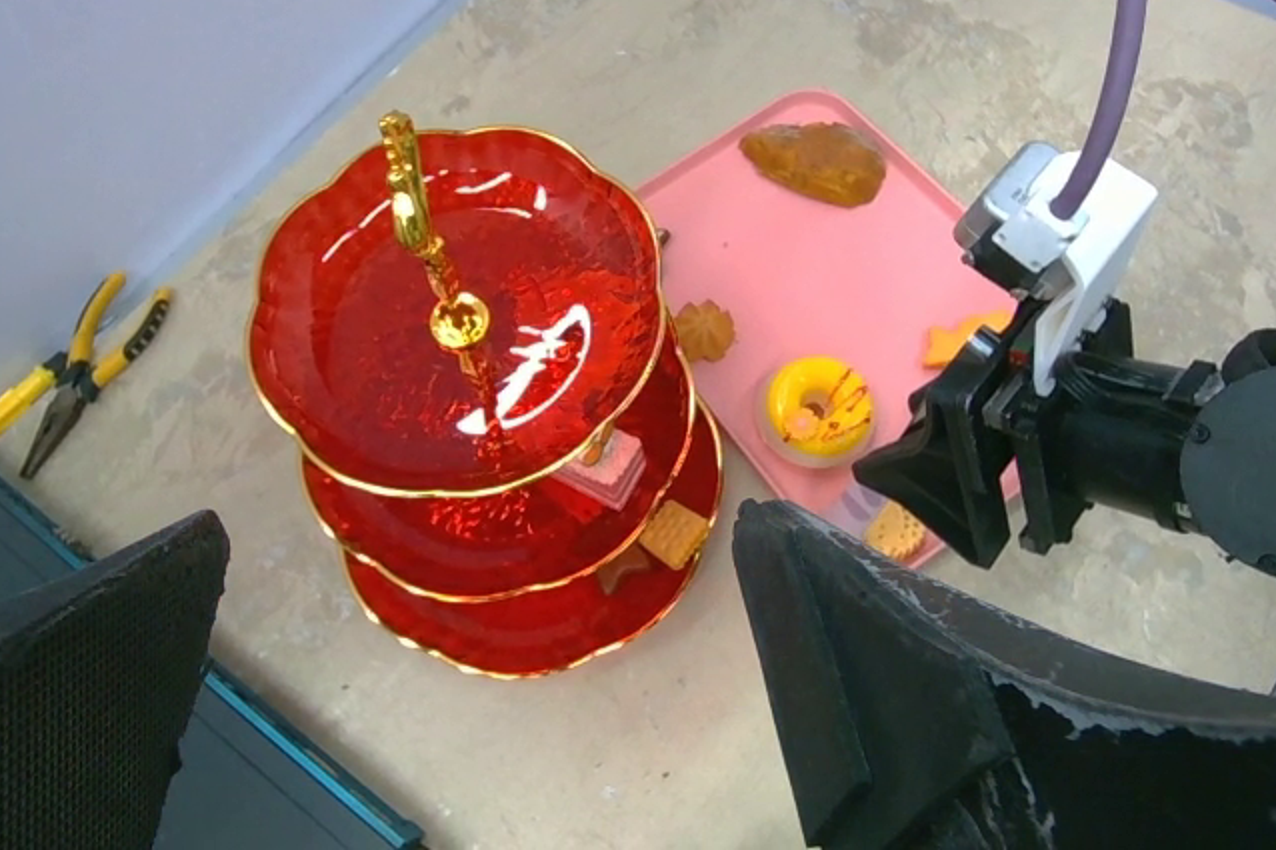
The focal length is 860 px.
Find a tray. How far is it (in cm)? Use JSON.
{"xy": [835, 281], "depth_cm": 56.8}
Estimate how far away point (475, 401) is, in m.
0.319
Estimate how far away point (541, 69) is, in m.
0.676
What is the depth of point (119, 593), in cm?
10.8
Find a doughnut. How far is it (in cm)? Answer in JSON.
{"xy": [811, 401], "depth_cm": 52.1}
